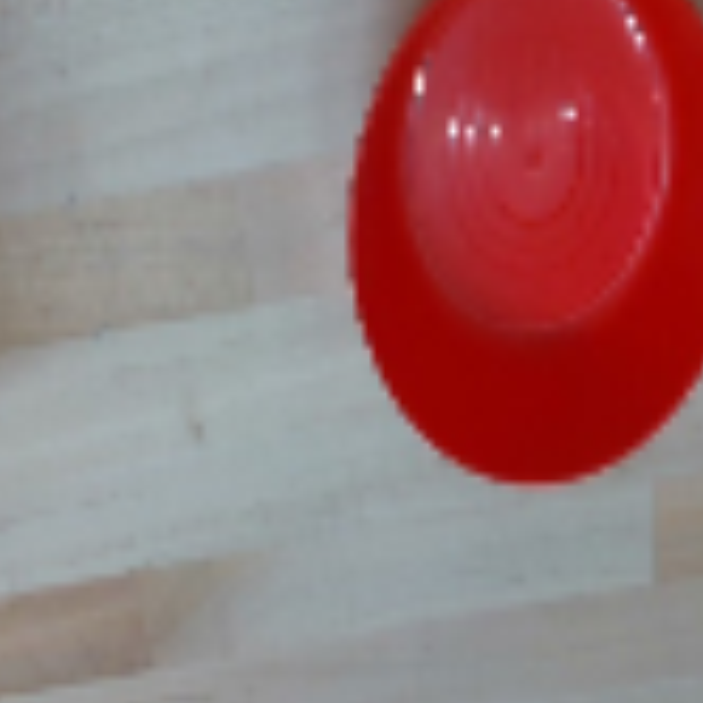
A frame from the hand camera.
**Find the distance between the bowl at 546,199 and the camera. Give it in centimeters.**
32.0 centimeters.

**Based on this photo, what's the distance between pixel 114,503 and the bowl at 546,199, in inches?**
6.5 inches.

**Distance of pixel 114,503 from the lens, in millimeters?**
363 millimeters.

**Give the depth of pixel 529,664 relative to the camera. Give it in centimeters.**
37.8 centimeters.

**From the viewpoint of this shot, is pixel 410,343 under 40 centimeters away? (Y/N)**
Y.

